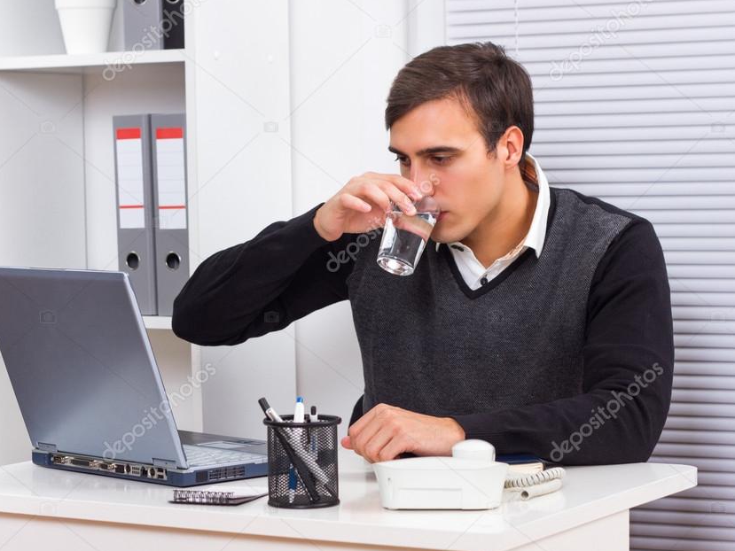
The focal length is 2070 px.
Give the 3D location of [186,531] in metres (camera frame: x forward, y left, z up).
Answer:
(2.56, 0.22, -0.32)

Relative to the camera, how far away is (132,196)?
4.45 metres

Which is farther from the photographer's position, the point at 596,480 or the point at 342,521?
the point at 596,480

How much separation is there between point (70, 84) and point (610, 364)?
2.10 meters

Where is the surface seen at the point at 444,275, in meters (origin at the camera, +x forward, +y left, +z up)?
(3.67, -0.14, 0.00)

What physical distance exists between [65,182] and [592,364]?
1.97m

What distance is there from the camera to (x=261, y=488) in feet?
8.98

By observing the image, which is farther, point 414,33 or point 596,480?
point 414,33

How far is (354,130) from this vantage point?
4.43 metres

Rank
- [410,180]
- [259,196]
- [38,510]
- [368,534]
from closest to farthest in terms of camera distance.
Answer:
1. [368,534]
2. [38,510]
3. [410,180]
4. [259,196]

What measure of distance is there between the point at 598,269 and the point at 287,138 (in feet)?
3.72

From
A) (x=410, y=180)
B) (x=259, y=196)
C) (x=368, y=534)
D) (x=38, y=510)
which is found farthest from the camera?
(x=259, y=196)

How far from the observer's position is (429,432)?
2874 mm

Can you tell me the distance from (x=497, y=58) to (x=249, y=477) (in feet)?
3.80

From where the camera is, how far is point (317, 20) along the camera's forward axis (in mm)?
4441

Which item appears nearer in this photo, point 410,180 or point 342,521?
point 342,521

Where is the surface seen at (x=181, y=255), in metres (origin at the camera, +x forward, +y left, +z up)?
(4.39, 0.40, 0.04)

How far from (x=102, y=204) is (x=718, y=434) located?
1.65 metres

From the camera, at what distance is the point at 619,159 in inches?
169

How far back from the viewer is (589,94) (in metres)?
4.31

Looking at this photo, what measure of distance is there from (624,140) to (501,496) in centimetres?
191

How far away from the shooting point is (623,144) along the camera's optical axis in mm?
4281

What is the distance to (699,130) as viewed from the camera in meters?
4.17
